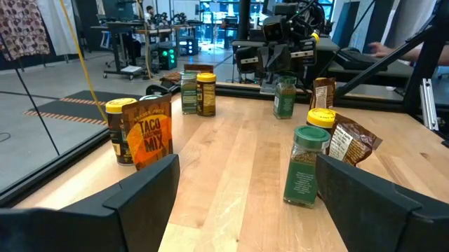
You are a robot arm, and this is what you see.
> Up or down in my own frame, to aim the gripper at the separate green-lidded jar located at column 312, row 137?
The gripper should go down.
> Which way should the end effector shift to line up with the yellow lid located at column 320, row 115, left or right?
Right, that's it.
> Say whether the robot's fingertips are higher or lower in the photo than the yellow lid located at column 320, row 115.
In the photo, the robot's fingertips appear lower than the yellow lid located at column 320, row 115.
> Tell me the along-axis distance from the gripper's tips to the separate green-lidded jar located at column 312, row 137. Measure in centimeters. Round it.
Estimated 16 cm.
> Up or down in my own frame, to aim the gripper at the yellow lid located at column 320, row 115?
You'd move down.
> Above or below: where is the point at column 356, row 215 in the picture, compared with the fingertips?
In the picture, the point at column 356, row 215 is below the fingertips.
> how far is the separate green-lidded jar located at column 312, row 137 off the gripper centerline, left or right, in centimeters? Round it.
9 cm to the right.
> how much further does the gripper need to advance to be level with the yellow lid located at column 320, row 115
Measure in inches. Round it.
Approximately 9 in.
